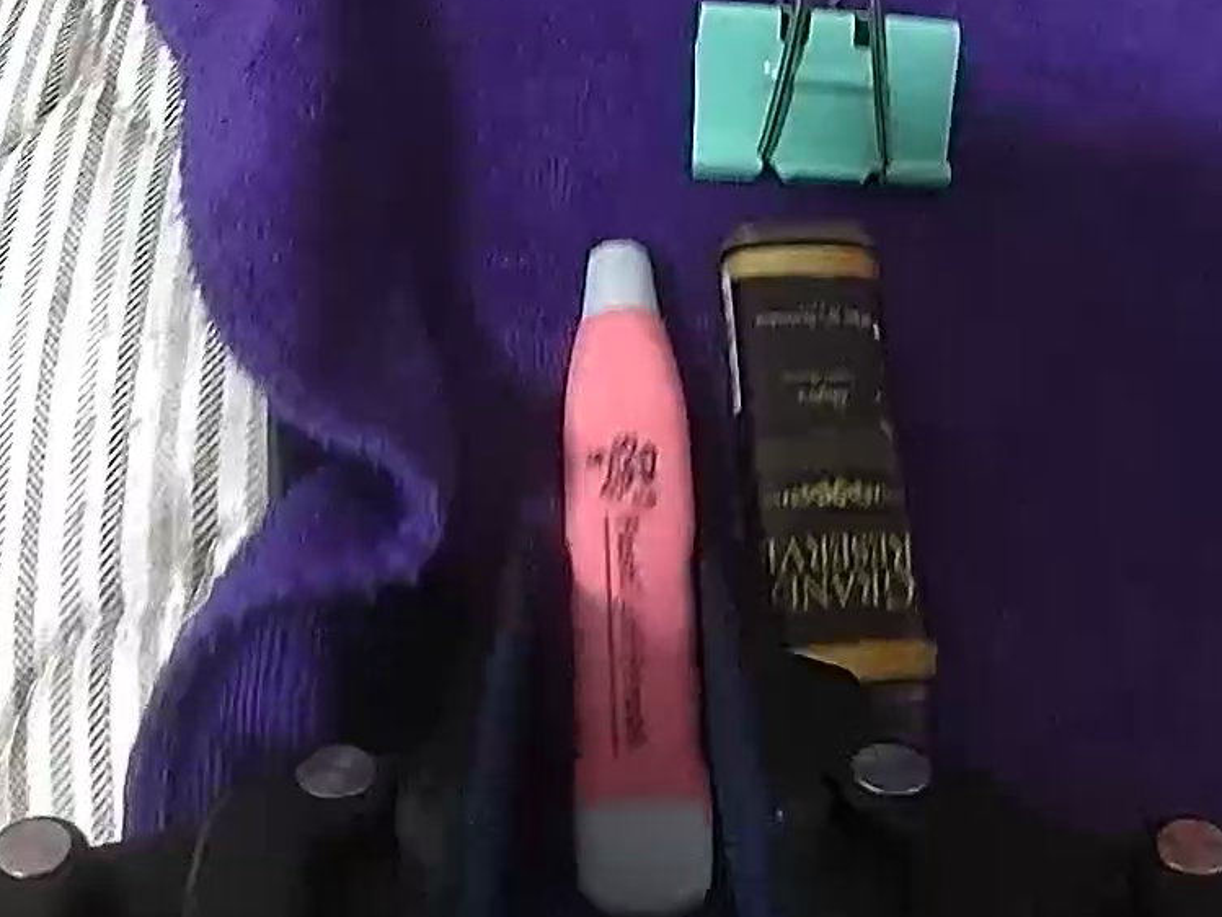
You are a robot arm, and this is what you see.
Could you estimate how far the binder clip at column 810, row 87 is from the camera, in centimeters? 15 cm
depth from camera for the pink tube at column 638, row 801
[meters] 0.11 m
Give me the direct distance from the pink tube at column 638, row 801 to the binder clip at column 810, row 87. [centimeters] 10 cm
